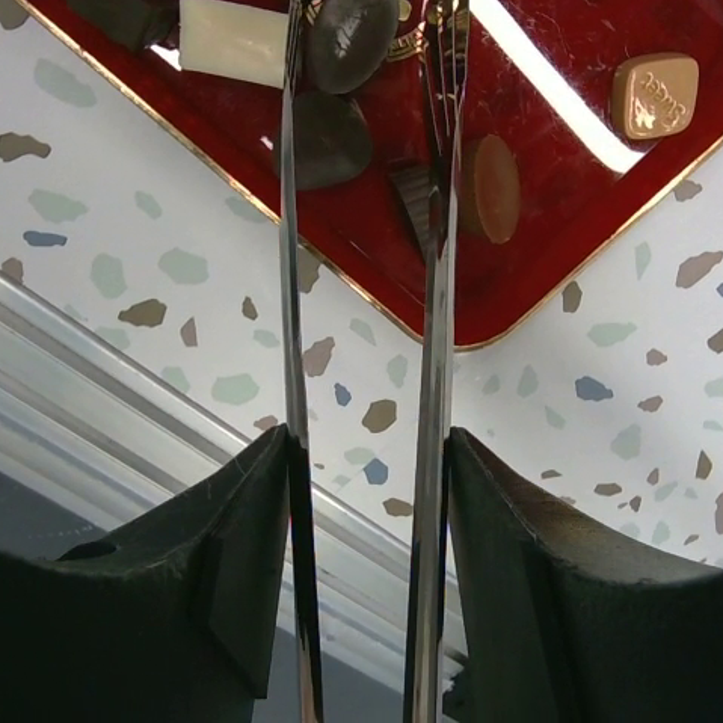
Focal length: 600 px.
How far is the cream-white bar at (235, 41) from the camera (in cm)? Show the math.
Actual span ≈ 3.2 cm
Edges: (181, 31), (283, 51)
Span in pixels = √((283 - 181)² + (51 - 31)²) = 104 px
Distance from the camera = focal length × actual span / span in pixels = 600 × 3.2 / 104 = 18.5 cm
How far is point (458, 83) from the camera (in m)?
0.201
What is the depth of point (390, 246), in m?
0.232
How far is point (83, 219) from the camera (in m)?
0.226
